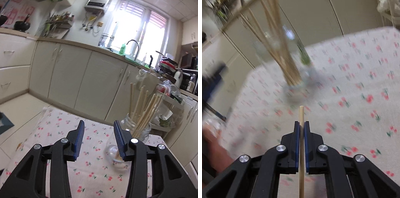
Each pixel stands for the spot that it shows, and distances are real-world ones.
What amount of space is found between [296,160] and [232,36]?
1415 mm

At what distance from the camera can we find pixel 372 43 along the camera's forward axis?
0.207 meters

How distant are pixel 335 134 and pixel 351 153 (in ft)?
0.115

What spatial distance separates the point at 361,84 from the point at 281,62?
5.34 inches

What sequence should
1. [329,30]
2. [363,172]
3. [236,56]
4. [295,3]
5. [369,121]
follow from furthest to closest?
[236,56] > [329,30] > [295,3] > [369,121] > [363,172]

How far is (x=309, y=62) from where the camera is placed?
21.0 cm

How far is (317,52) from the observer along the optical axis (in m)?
0.287

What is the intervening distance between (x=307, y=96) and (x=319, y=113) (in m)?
0.046

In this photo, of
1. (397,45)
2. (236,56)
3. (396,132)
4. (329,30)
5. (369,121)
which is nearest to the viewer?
(396,132)

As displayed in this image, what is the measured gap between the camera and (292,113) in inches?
8.08

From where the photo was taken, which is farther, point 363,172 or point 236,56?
point 236,56

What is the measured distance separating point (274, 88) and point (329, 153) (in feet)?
0.755

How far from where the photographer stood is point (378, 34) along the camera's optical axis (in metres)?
0.211

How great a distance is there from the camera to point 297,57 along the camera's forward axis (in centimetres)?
18.5

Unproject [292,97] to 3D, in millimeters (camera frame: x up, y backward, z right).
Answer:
(4, -232, -17)

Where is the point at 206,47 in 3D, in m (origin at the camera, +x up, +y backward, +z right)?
(0.516, -0.817, -0.955)

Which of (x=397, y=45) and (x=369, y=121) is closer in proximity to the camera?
(x=369, y=121)

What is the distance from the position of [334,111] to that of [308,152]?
0.335 ft

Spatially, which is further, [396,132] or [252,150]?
[252,150]

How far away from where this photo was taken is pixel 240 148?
0.684ft

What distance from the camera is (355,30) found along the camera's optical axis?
0.734m

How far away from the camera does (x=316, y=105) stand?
0.624ft

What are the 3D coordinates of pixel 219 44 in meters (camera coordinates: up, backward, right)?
(0.582, -0.953, -0.892)
